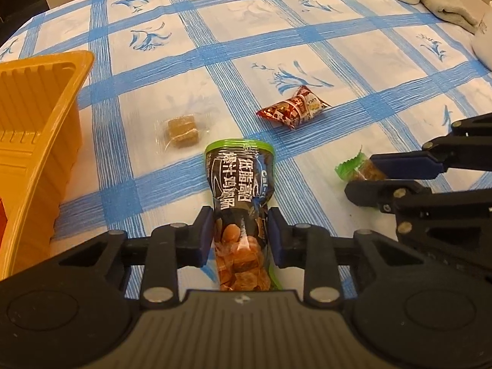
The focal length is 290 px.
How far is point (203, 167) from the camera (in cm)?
19.3
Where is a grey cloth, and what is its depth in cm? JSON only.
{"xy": [447, 5], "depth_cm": 32.2}
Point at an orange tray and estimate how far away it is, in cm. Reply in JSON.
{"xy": [9, 116], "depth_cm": 19.6}
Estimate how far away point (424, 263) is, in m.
0.06
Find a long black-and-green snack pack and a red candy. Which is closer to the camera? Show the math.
Long black-and-green snack pack: pixel (240, 185), depth ≈ 15.3 cm
Red candy: pixel (293, 107), depth ≈ 20.2 cm
Comparison: 15.3 < 20.2
Closer: long black-and-green snack pack
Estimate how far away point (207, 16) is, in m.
0.30
